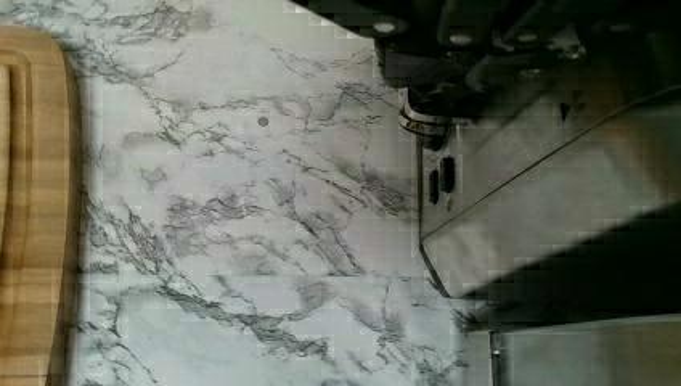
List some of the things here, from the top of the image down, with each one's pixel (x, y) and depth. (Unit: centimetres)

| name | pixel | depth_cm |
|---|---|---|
| wooden cutting board | [39, 110] | 23.6 |
| silver metal appliance | [554, 164] | 14.6 |

